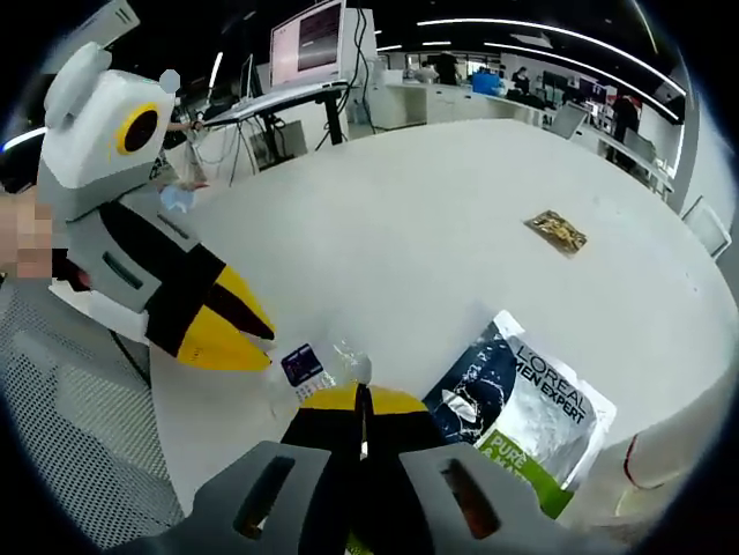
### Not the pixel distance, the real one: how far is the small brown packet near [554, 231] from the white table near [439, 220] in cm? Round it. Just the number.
13

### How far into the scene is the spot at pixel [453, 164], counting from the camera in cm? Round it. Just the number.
32

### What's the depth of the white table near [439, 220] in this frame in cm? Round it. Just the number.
22

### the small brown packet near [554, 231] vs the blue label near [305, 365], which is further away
small brown packet

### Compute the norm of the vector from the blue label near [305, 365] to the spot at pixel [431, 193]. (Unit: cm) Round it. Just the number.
23

